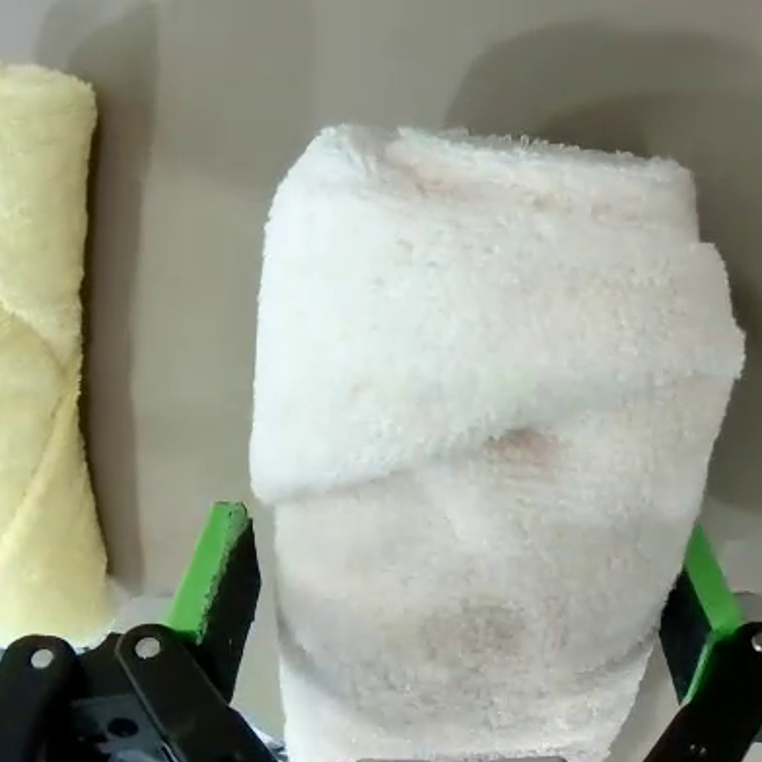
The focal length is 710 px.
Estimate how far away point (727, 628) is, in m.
0.092
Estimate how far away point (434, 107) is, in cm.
14.9
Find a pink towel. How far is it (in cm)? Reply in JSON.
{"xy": [494, 345], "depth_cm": 8.6}
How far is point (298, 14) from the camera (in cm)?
15.7
